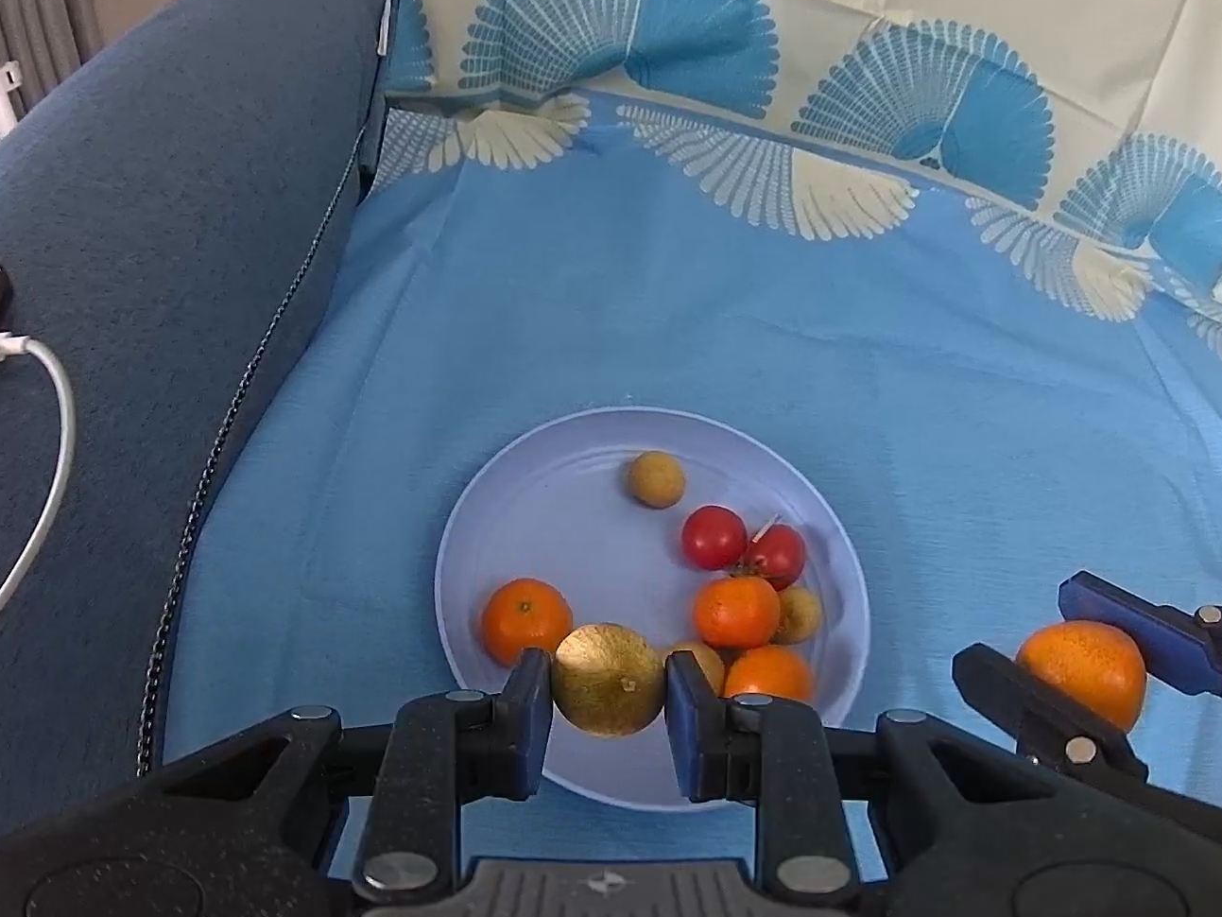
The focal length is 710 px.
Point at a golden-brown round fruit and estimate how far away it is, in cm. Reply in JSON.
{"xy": [608, 680], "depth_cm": 13.3}
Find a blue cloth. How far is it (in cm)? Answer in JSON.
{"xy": [726, 319], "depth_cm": 42.6}
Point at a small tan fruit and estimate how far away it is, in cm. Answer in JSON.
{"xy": [657, 477], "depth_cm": 33.4}
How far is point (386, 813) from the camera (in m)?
0.070
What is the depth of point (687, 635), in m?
0.309
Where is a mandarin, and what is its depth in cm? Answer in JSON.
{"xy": [526, 618], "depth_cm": 27.5}
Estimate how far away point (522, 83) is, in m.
0.487
